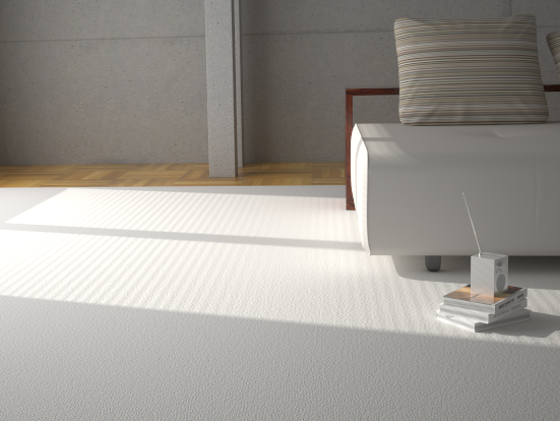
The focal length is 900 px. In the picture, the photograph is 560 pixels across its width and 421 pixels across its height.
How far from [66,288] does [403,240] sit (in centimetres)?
140

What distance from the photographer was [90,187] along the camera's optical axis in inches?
253

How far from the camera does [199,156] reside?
7.78 meters

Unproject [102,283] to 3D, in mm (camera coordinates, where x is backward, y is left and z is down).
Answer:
(-3726, 743, 304)

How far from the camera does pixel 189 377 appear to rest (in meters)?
2.64

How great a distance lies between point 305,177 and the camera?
22.2ft

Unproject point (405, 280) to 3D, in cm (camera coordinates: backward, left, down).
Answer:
(-374, -51, 28)

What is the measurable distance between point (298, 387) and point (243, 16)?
5442 mm

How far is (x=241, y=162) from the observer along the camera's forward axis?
292 inches

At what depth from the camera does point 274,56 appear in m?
7.60

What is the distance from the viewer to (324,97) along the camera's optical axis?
764 centimetres

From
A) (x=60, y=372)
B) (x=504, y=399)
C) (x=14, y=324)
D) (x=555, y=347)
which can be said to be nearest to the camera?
(x=504, y=399)

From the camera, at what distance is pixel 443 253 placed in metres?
3.79

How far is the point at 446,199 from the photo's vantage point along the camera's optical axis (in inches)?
147

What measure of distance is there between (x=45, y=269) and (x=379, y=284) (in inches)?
58.1

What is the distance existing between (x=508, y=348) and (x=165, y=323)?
3.77ft

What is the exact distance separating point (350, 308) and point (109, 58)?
16.3 feet

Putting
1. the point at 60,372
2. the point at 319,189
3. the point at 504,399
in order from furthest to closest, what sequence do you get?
the point at 319,189, the point at 60,372, the point at 504,399

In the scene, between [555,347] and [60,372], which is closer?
[60,372]

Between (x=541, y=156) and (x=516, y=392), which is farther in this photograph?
(x=541, y=156)

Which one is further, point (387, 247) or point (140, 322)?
point (387, 247)

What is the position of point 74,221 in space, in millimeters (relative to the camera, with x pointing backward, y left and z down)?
(-5126, 1185, 63)

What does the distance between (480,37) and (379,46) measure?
8.39 ft
